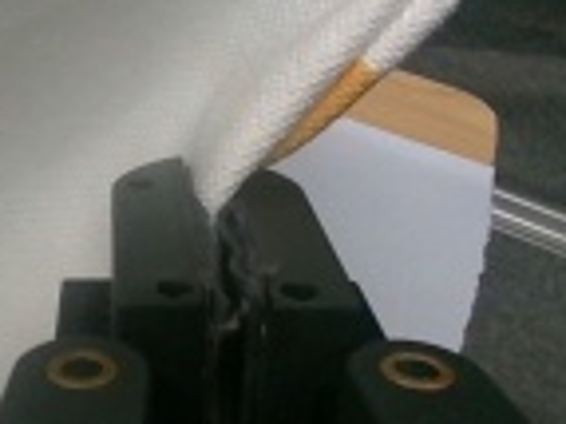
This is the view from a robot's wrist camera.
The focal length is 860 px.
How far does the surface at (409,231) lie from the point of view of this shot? About 37.4 centimeters
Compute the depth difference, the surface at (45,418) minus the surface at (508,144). About -137.5 centimeters
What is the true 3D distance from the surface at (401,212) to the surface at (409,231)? About 1.1 centimeters
